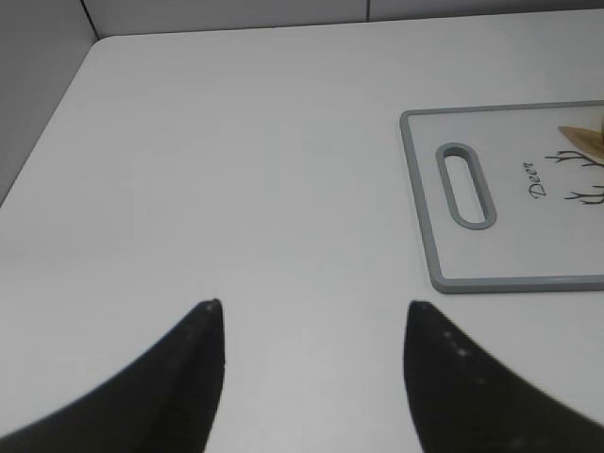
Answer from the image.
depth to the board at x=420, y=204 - 17.1 in
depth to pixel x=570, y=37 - 23.6 in
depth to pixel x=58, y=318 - 15.5 in
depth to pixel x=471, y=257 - 15.5 in
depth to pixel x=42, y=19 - 22.1 in
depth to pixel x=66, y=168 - 20.1 in
